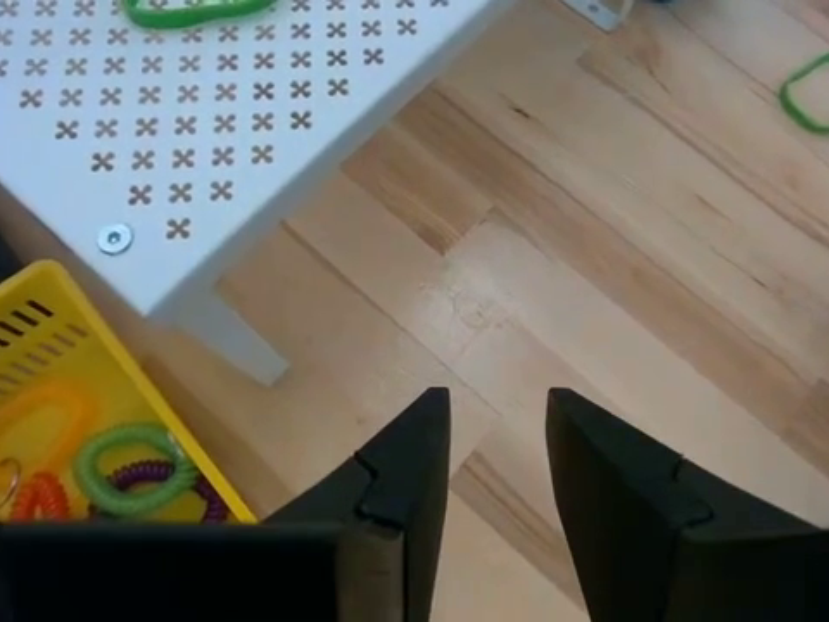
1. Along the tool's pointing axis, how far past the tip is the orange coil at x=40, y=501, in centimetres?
9.5 centimetres
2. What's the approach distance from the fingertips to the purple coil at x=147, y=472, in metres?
0.119 metres
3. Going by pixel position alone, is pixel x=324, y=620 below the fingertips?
yes
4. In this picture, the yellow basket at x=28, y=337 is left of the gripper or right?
left
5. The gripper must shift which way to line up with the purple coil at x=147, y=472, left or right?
left
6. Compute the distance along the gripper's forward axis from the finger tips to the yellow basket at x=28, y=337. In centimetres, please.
13.7 centimetres
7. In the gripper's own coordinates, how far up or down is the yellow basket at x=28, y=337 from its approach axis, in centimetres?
down by 4.3 centimetres
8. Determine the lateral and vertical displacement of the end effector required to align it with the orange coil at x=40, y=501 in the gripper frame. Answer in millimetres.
left by 181 millimetres, then down by 100 millimetres
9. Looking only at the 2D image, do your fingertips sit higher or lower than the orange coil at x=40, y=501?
higher
